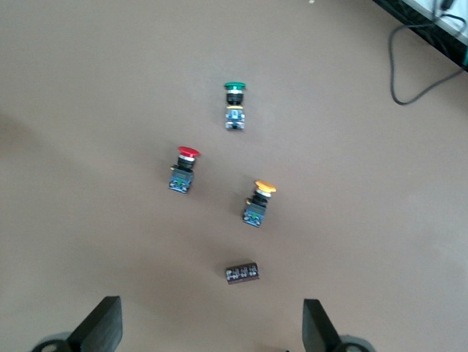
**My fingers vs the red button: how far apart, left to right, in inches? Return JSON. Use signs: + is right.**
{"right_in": -3}

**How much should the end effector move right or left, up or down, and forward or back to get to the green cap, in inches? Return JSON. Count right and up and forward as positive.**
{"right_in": 0, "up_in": 8, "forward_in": 15}

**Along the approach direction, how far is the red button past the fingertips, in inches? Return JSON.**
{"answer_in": 15}

